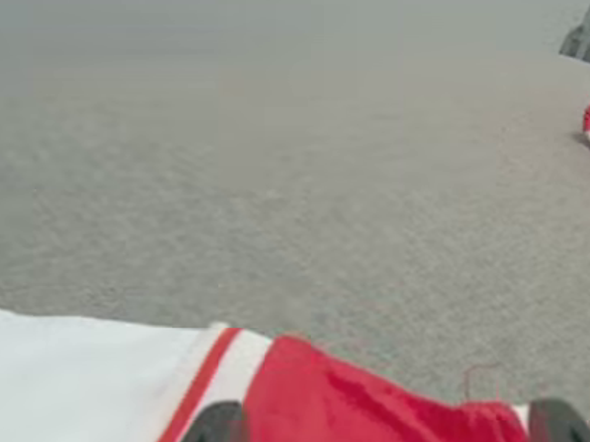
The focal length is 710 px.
Prompt: Work out how far the point at x=62, y=39 is from the camera's viewpoint.
Response: 66.3 cm

Prompt: distance from camera to the point at x=576, y=116?
Response: 43.7 cm

Prompt: Can you tell me whether the point at x=389, y=3 or the point at x=81, y=413 is closer to the camera?
Response: The point at x=81, y=413

Prompt: camera to the point at x=117, y=194 longer than camera to the point at x=246, y=161? (Y/N)
Response: N

Prompt: The point at x=10, y=390: less than 20 cm from camera? (Y/N)
Response: Y

